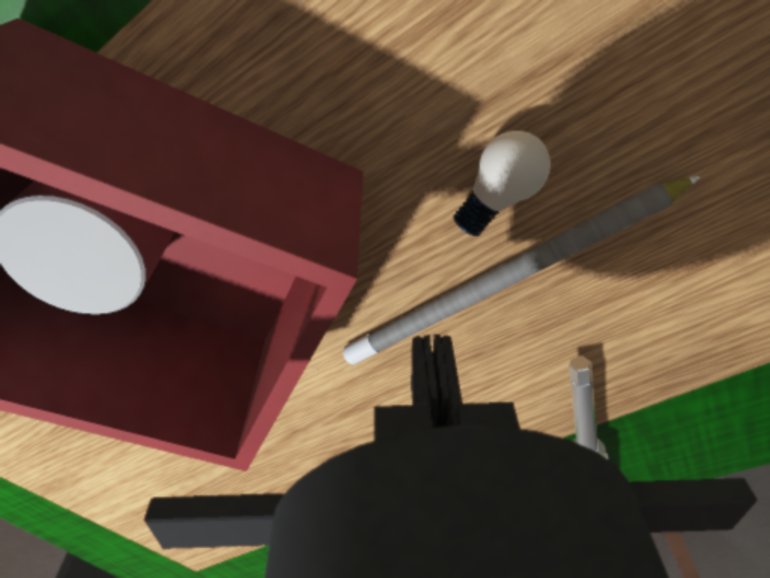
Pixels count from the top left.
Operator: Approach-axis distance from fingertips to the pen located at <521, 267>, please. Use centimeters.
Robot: 4.8 cm
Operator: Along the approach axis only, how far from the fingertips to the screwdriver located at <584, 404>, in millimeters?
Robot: 39 mm
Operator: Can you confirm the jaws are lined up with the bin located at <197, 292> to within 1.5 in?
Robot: no
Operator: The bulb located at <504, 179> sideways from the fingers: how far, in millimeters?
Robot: right by 24 mm
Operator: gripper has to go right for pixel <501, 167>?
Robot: yes
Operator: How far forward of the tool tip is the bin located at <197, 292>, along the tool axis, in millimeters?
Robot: 55 mm
